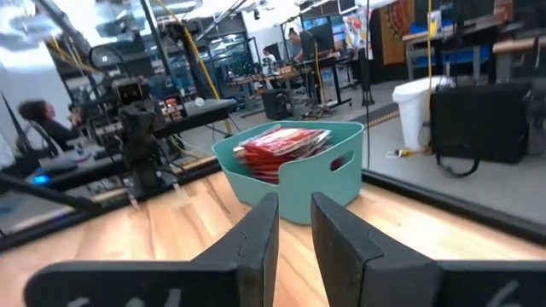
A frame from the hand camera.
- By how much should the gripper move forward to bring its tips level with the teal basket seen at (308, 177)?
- roughly 25.7 cm
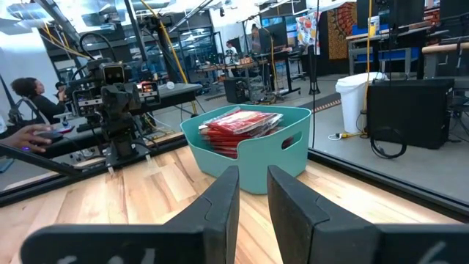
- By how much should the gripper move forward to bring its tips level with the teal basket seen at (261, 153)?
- roughly 25.7 cm
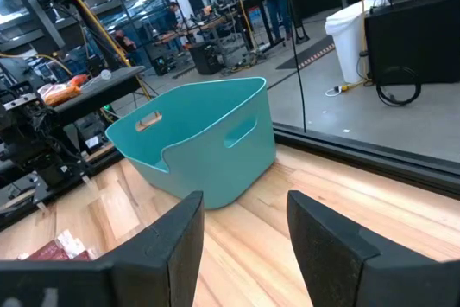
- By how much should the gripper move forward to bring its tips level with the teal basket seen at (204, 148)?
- roughly 19.7 cm
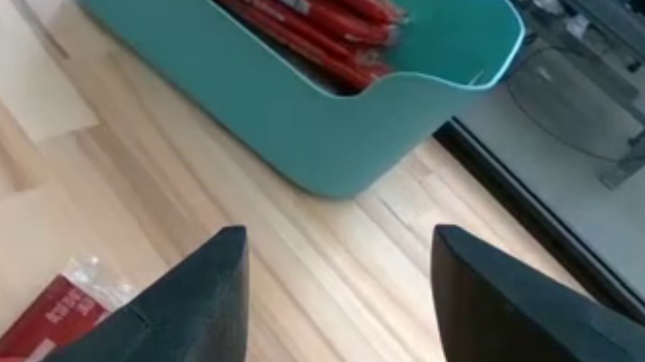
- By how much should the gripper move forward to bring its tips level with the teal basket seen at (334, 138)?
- roughly 22.8 cm
